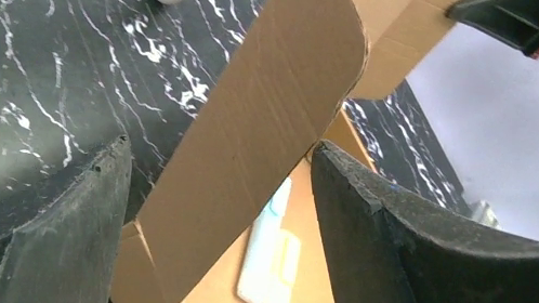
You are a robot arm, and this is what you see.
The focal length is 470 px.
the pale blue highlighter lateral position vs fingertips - 3.1cm to the right
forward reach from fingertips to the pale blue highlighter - 6.2cm
